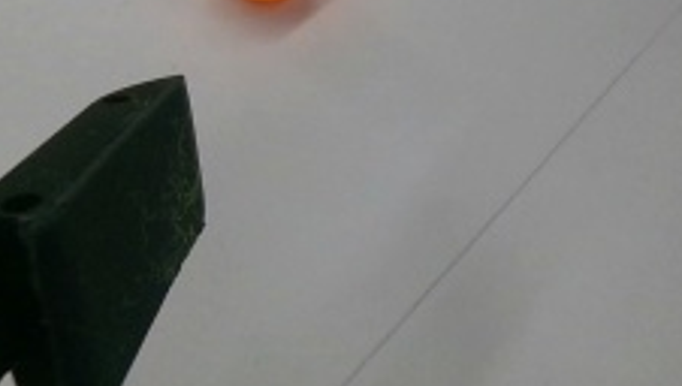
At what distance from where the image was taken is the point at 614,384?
169mm

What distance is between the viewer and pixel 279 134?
0.22 meters

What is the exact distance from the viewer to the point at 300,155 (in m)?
0.21

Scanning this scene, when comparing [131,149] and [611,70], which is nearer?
[131,149]

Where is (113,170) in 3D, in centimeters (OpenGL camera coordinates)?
(-2.7, 0.3, -8.3)

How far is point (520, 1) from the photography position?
10.11 inches

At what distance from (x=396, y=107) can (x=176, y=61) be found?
0.263 feet

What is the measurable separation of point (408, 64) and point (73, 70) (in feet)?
0.38

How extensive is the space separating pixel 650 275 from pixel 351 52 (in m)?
0.13

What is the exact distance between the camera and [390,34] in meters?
0.25

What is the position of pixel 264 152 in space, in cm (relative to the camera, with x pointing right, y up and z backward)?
(-2.4, 1.3, -21.6)

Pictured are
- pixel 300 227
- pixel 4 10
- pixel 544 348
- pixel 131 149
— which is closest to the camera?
pixel 131 149

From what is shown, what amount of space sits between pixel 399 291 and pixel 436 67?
0.09 meters

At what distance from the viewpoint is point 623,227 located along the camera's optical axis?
196 mm

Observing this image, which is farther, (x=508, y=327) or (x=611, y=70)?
(x=611, y=70)

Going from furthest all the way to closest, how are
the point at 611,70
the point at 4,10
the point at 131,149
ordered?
the point at 4,10, the point at 611,70, the point at 131,149

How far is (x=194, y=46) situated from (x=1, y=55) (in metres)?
0.07

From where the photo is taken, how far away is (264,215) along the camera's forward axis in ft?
0.66

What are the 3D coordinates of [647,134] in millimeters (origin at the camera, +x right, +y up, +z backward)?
(107, 21, -217)

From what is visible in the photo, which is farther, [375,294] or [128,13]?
[128,13]

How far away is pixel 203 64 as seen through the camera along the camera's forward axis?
23.8cm

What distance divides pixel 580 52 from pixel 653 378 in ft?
0.41

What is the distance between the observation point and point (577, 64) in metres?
0.24
